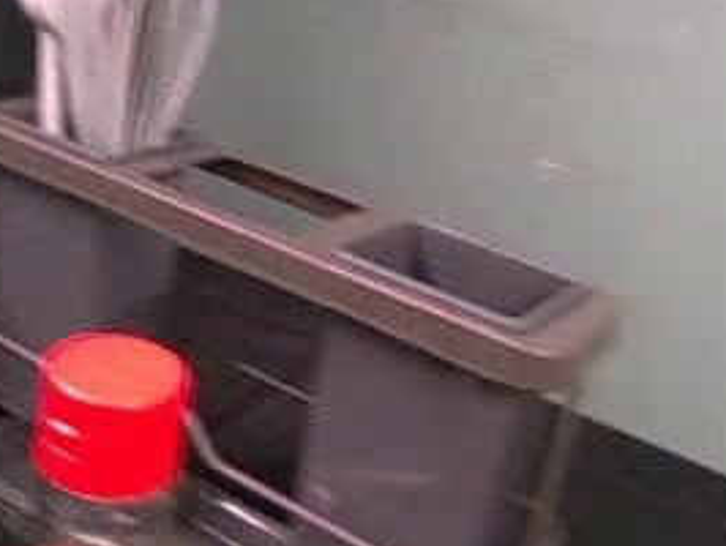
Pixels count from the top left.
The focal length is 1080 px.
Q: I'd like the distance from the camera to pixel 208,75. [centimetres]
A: 100.3 cm
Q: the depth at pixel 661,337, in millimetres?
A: 867 mm
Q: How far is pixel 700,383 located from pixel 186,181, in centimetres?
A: 60.0 cm
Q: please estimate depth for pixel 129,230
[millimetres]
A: 375 mm
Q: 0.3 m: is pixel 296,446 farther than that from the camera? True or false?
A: true
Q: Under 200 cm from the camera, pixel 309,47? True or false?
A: true
